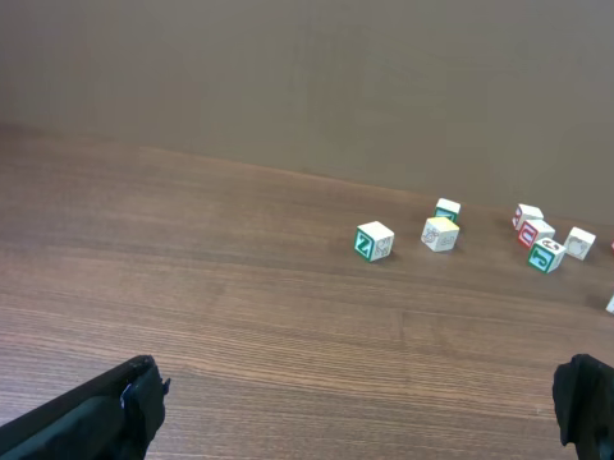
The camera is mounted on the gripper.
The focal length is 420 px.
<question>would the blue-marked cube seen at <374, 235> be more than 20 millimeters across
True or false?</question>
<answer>True</answer>
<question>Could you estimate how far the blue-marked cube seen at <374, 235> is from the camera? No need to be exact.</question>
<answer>18 inches</answer>
